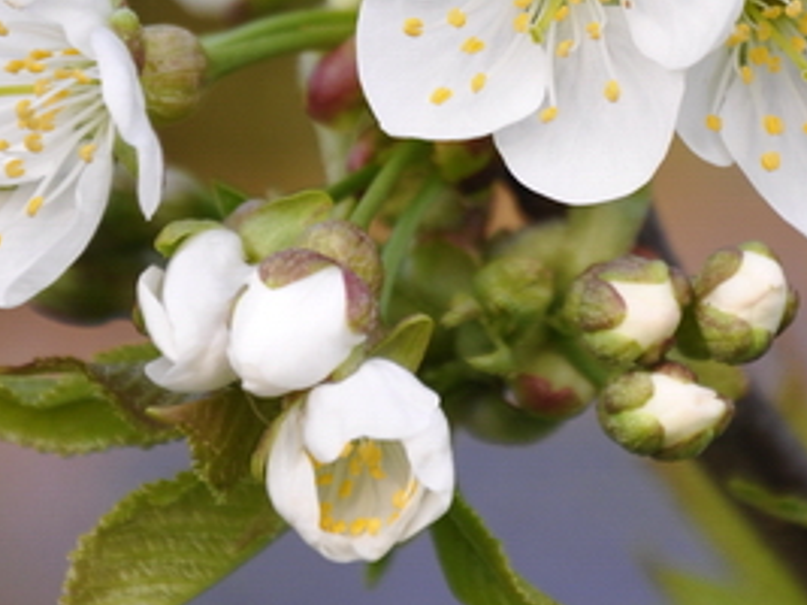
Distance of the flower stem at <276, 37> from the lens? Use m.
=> Depth: 0.175 metres.
